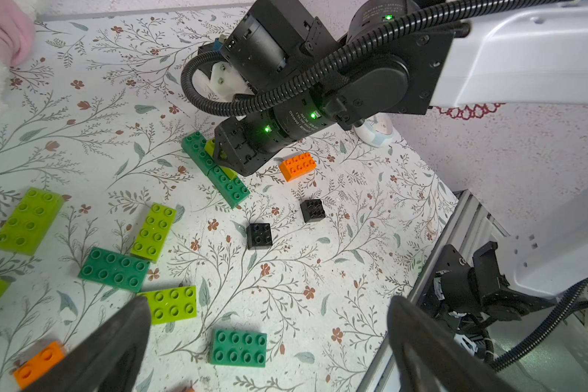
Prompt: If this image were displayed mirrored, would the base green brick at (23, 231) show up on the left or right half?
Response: right

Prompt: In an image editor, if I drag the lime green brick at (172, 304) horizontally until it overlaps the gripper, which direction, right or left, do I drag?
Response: right

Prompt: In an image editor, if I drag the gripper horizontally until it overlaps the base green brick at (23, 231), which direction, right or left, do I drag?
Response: left

